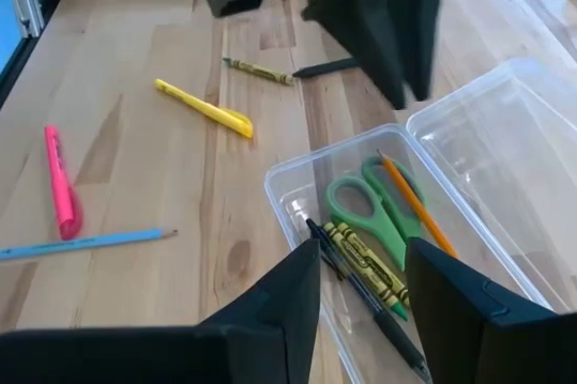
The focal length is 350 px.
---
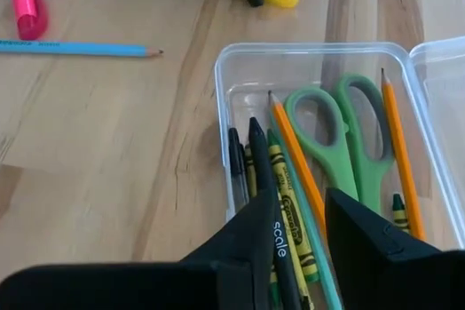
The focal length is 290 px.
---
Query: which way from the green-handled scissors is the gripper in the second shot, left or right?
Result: Left.
